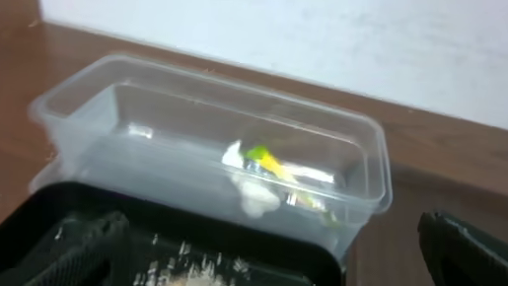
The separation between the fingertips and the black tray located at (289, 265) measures 22.6 centimeters.
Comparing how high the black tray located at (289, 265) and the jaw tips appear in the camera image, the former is lower.
